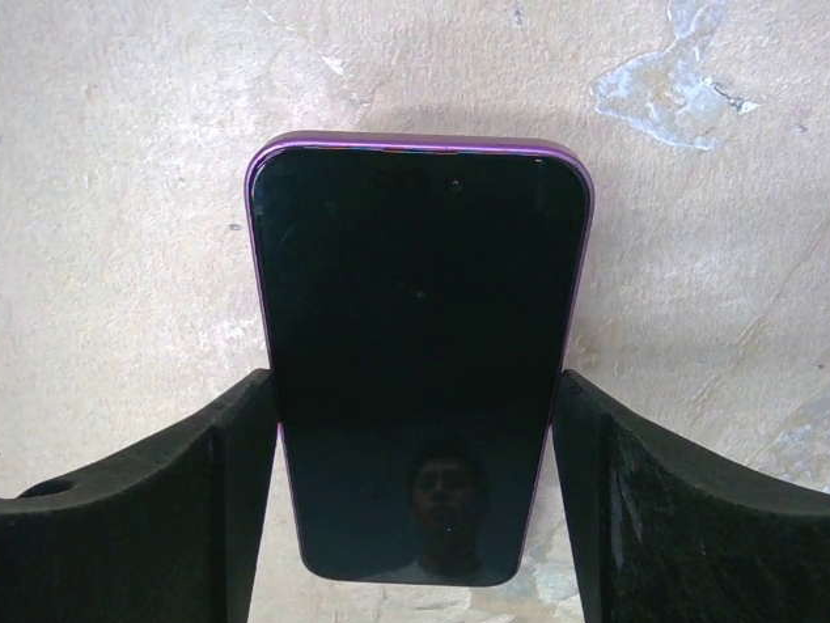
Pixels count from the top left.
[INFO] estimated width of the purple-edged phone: 6.9 centimeters.
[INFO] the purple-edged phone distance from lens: 11.9 centimeters.
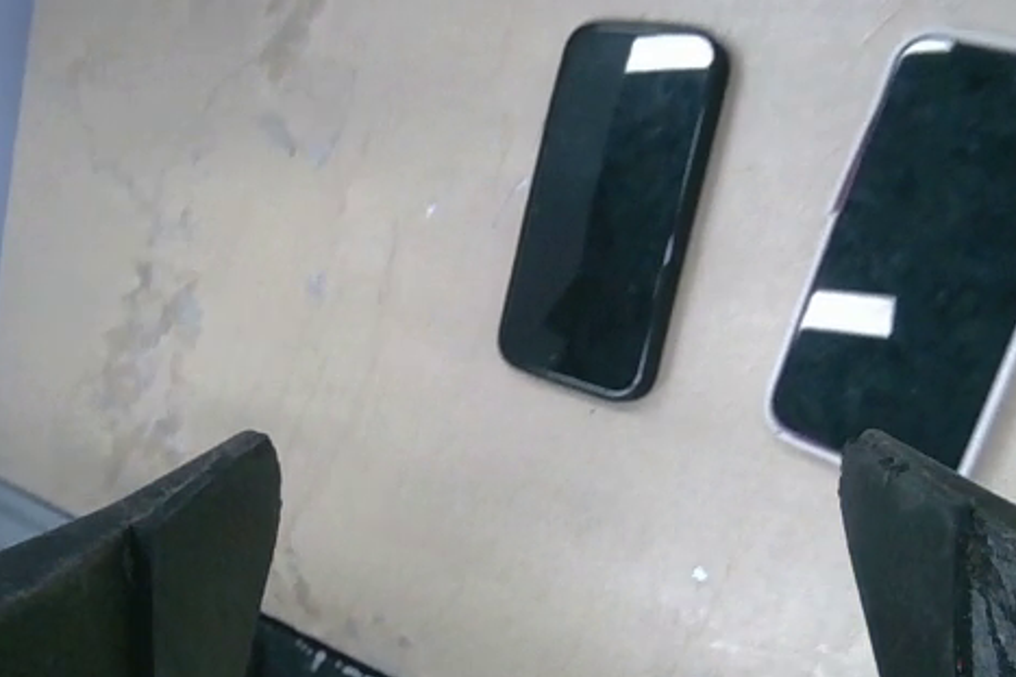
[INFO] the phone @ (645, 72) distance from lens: 38.0 centimeters.
